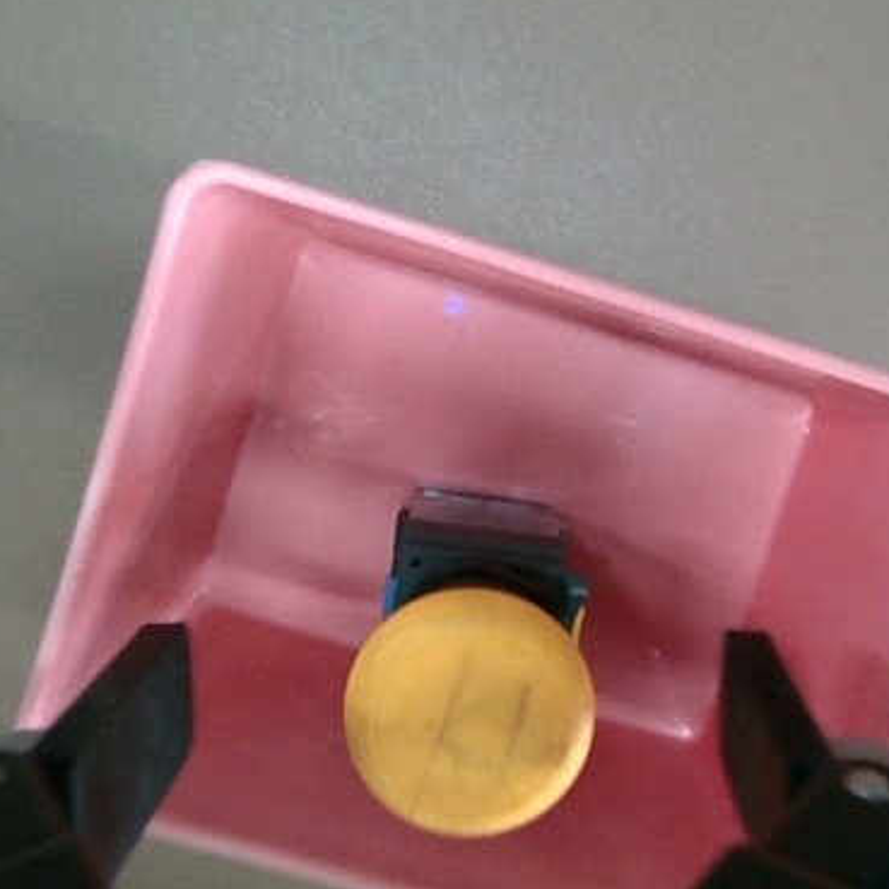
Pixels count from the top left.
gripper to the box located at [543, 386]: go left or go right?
Right.

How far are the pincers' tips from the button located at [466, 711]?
1.9 centimeters.

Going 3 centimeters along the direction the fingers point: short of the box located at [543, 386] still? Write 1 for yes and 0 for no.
1

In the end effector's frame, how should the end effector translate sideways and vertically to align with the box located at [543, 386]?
1.5 centimeters right, 3.6 centimeters up.

